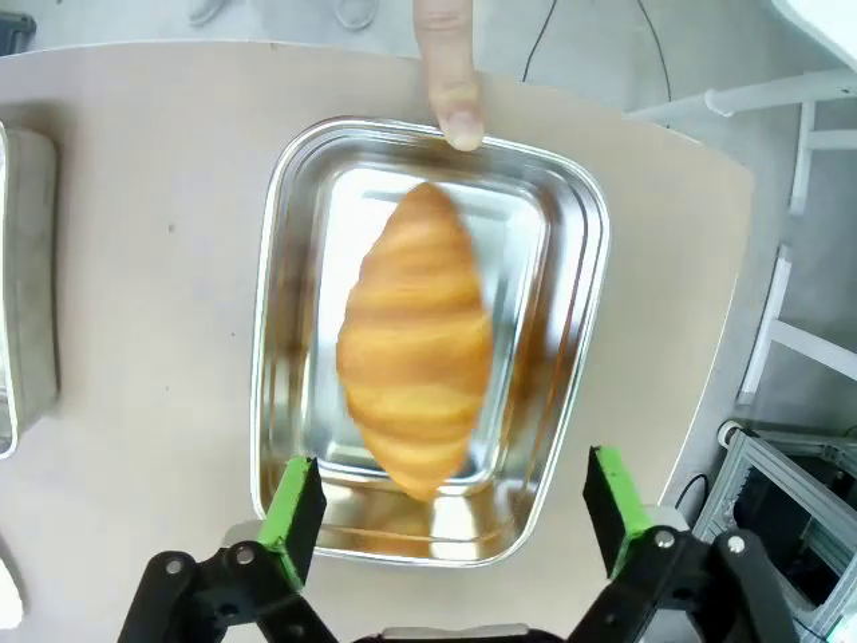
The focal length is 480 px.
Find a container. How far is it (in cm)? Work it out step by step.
Pixel: (576, 348)
Opposite edges: (255, 319), (581, 376)
Size in the image = sqrt((581 - 255)**2 + (376 - 319)**2) = 331 px
Physical size ~ 12.7 cm
Distance from the camera = focal length * physical size / size in the image = 480 * 12.7 / 331 = 18.4 cm
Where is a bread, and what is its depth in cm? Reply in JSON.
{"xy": [415, 342], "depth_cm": 18.3}
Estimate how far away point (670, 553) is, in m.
0.09
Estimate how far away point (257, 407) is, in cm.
18.0
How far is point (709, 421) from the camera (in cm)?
128.2
